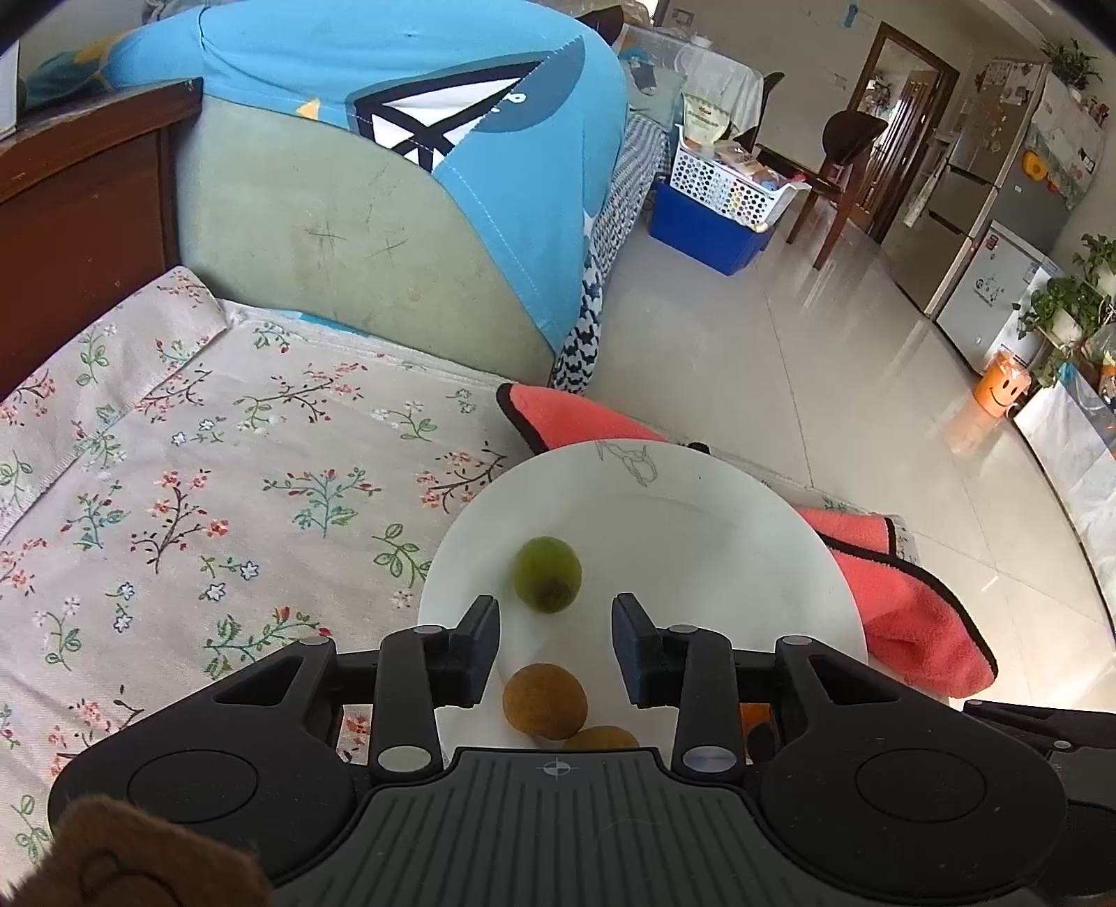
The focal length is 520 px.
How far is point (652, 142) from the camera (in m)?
1.209
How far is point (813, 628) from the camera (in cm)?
22.4
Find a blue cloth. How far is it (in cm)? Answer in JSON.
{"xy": [529, 174], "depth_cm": 25.0}
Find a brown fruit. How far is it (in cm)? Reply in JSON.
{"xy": [544, 697], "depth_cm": 16.9}
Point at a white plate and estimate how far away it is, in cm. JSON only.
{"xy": [668, 524], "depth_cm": 25.1}
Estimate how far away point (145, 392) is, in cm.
24.6
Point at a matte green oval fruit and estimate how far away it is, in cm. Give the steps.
Position in the image: (548, 568)
Opposite edges: (547, 536), (547, 612)
Size in pixels = 612 - 536 = 76 px
Real size ≈ 3.2 cm
Distance from the camera = focal length · real size / size in pixels = 520 · 3.2 / 76 = 21.9 cm
